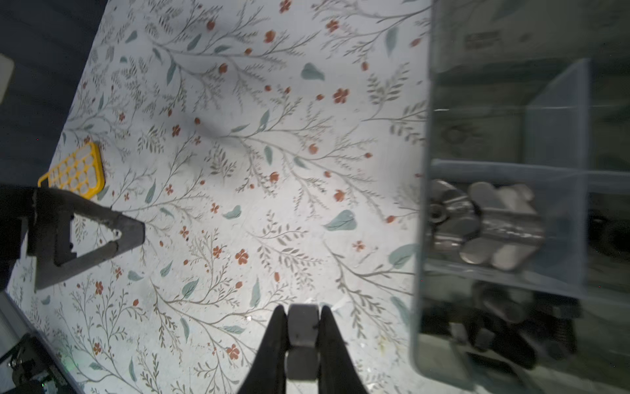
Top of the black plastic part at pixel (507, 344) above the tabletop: 23 mm
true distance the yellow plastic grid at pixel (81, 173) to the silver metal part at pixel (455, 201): 516 mm
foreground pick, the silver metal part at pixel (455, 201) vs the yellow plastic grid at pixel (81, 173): the silver metal part
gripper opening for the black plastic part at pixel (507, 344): 16 mm
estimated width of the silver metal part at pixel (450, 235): 19 mm
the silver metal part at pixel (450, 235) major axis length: 34 mm
